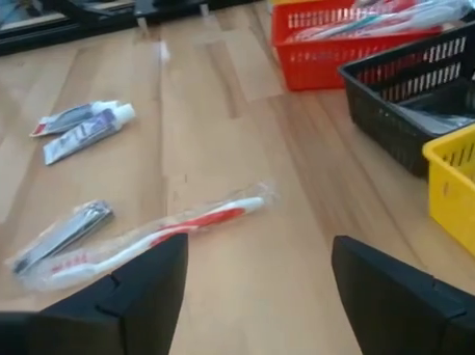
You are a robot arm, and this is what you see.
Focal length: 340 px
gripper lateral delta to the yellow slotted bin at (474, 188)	111mm to the right
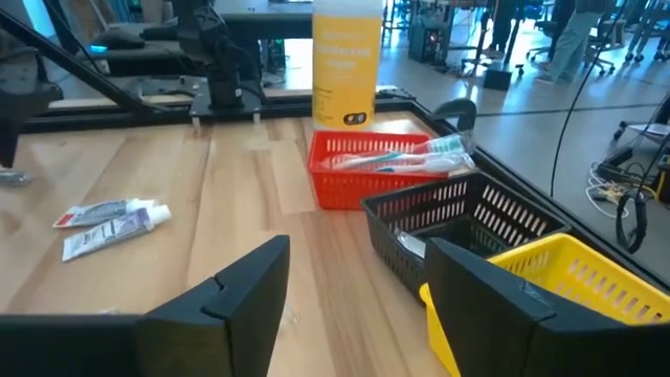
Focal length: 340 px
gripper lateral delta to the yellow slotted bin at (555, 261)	173mm to the right
